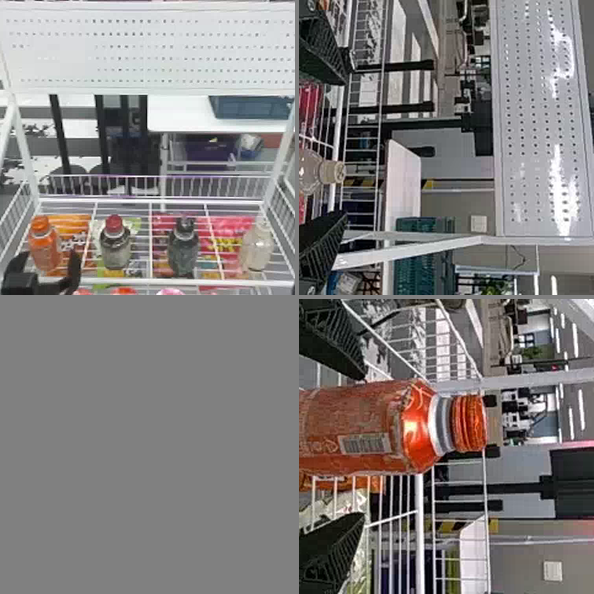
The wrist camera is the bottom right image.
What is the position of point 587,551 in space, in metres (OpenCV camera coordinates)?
(0.952, 0.712, 1.714)

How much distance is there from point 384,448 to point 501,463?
1.990m

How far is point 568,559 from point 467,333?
415.7 cm

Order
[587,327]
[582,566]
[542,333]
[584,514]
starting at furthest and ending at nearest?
[542,333] > [582,566] > [584,514] > [587,327]

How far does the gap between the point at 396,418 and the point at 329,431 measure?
0.150ft

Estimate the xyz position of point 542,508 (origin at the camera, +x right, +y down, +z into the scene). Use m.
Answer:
(0.713, 0.458, 1.907)

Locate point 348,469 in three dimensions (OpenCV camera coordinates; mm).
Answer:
(-62, 15, 177)

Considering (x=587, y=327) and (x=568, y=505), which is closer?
(x=587, y=327)

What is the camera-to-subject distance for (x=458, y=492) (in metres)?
1.310

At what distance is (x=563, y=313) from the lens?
0.671 feet

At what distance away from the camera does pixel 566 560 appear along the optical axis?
5.742ft

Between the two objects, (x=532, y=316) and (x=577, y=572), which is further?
(x=532, y=316)

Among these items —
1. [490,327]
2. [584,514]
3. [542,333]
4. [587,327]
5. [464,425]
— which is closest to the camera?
[464,425]

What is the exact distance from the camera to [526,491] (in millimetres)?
1189

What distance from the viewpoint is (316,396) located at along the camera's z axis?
18.2 cm

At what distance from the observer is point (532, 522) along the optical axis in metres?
1.882

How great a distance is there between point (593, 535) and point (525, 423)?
6608 mm

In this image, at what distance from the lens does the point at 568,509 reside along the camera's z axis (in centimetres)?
122.0

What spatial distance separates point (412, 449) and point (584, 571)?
1.993 meters

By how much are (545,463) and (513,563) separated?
0.773 meters

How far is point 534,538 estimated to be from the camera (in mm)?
1832

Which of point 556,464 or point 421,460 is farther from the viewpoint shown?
point 556,464

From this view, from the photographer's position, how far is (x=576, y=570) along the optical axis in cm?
171.8
